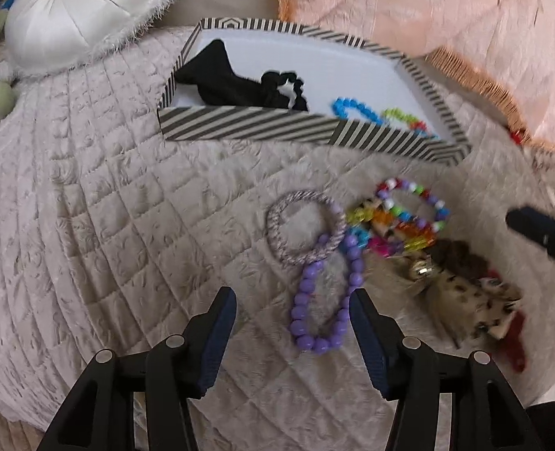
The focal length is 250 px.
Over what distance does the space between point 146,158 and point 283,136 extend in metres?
0.117

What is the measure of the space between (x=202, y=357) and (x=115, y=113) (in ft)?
0.824

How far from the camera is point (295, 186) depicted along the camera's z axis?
0.194 metres

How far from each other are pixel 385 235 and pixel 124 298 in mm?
181

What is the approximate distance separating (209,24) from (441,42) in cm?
38.5

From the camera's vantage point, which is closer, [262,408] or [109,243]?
[262,408]

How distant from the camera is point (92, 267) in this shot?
135mm

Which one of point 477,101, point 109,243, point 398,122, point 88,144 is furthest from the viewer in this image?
point 477,101

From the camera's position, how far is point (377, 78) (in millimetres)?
306

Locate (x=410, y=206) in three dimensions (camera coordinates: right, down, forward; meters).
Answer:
(0.120, -0.018, 0.207)

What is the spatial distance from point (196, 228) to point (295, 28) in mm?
322

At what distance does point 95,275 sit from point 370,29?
496 millimetres

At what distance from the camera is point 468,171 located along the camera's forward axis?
26.2cm

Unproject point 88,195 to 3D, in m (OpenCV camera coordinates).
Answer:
(-0.150, -0.025, 0.159)

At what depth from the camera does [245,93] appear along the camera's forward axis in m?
0.190

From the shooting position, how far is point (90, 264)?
13.6cm

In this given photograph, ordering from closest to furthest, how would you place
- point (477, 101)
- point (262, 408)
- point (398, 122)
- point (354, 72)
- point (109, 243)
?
point (262, 408), point (109, 243), point (398, 122), point (354, 72), point (477, 101)

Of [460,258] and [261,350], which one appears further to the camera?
[460,258]

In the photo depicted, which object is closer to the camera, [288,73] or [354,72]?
[288,73]

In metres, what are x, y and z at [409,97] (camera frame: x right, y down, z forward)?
(0.192, -0.193, 0.303)

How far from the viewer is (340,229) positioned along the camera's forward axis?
16.4 cm

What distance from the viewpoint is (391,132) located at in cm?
20.1

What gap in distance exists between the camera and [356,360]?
0.137 metres
